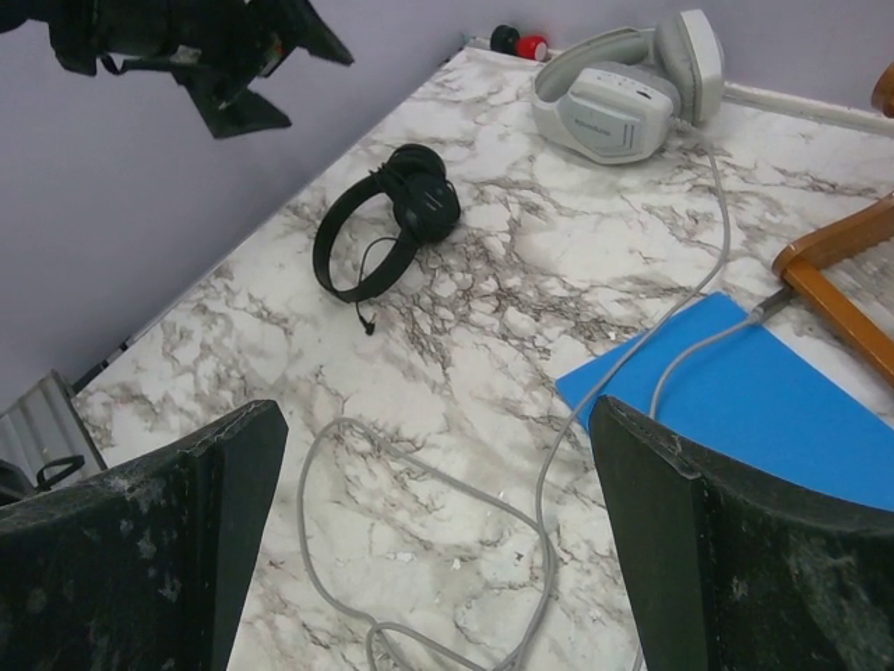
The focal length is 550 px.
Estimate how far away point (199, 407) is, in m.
0.565
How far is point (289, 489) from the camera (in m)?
0.478
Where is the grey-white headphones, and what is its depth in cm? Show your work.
Position in the image: (604, 105)
Edges: (537, 123), (722, 65)
Apparent span = √((722 - 537)² + (123 - 65)²) = 194 px
True span ≈ 18.3 cm
Depth = focal length · true span / apparent span = 550 · 18.3 / 194 = 51.9 cm
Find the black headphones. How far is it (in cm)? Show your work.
Position in the image: (411, 178)
Edges: (318, 282), (445, 170)
Apparent span = √((445 - 318)² + (282 - 170)²) = 169 px
True span ≈ 18.2 cm
Depth = focal length · true span / apparent span = 550 · 18.2 / 169 = 59.2 cm
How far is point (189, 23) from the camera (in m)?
0.371
